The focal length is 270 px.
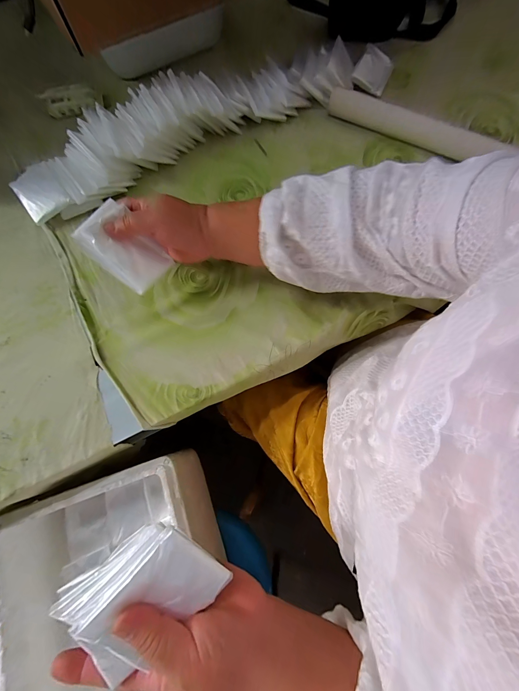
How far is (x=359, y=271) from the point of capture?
291mm

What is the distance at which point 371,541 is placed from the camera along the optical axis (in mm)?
203

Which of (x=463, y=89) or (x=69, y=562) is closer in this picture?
(x=69, y=562)

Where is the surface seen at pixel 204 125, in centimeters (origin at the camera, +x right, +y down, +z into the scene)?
(-9.1, -36.4, 44.7)

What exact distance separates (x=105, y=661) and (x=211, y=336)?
304mm

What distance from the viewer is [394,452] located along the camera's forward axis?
21.6 cm

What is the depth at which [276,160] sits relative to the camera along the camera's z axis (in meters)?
0.473

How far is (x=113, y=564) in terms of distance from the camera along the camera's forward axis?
0.211 metres

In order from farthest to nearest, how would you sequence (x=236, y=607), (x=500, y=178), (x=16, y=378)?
(x=16, y=378), (x=236, y=607), (x=500, y=178)

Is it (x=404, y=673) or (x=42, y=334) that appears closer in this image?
(x=404, y=673)

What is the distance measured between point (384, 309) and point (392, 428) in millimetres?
221

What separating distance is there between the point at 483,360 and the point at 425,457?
7.8 cm

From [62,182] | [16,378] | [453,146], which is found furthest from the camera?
[453,146]

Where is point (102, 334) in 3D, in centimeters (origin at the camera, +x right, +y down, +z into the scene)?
(-22.1, -1.5, 38.6)

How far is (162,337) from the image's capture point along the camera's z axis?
38.5 centimetres

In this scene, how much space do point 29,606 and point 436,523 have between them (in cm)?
53.8

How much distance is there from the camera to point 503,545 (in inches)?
5.69

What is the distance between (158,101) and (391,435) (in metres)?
0.561

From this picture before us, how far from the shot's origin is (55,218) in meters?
0.424

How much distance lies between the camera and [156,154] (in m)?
0.430

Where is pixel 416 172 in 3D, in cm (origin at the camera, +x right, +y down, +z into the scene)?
(14.3, -15.8, 24.3)

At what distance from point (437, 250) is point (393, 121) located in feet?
1.287
